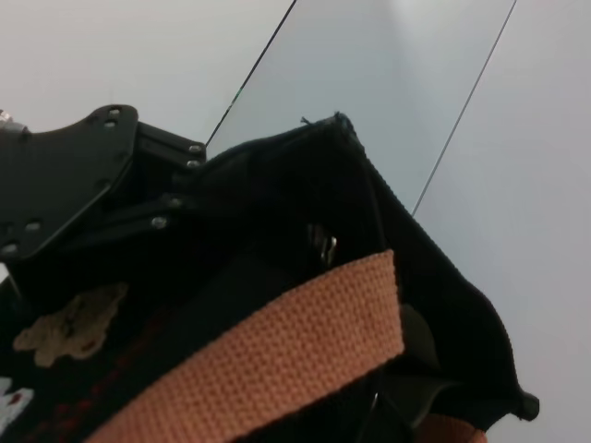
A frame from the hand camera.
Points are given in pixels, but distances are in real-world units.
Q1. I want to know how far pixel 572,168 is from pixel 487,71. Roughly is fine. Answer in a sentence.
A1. The direct distance between pixel 572,168 and pixel 487,71 works out to 18 cm.

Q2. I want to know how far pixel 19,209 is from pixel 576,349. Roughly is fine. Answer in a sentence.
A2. The direct distance between pixel 19,209 and pixel 576,349 works out to 55 cm.

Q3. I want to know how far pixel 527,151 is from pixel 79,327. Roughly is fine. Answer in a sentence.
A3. The direct distance between pixel 527,151 and pixel 79,327 works out to 62 cm.

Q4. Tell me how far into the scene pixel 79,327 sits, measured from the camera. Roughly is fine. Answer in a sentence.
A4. In camera coordinates, pixel 79,327 has a depth of 16 cm.

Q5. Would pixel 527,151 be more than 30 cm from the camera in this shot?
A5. yes

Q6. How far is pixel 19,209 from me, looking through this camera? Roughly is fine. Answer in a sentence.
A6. Along the camera's viewing axis, pixel 19,209 is 15 cm out.

